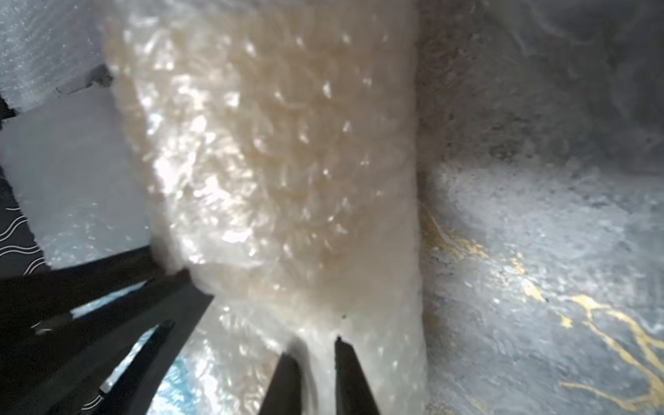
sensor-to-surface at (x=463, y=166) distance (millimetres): 128
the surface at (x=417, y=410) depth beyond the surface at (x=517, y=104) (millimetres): 53
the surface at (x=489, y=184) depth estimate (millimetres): 124
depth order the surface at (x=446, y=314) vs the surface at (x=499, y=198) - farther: surface at (x=446, y=314)
